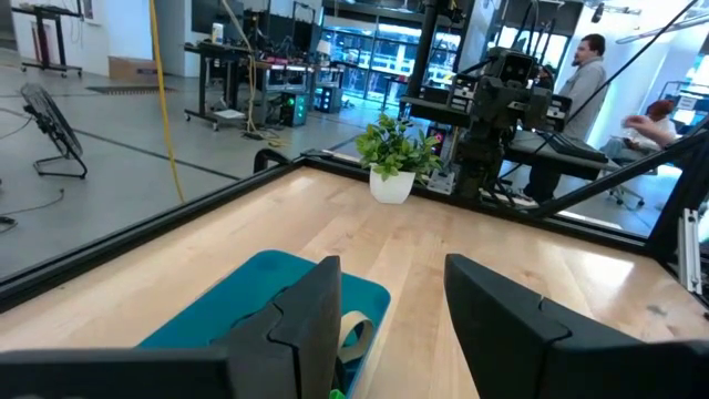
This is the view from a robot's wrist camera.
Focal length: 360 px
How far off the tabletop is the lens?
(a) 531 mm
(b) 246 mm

b

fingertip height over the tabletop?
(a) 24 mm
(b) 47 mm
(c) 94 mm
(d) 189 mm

d

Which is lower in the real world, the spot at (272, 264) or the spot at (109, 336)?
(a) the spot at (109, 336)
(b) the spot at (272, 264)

a

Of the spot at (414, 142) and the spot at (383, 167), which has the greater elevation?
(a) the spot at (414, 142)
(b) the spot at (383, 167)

a

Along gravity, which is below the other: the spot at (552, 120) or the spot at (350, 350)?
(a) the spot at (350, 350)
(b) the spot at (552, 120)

a

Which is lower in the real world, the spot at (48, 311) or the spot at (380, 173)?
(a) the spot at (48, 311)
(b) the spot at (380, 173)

a

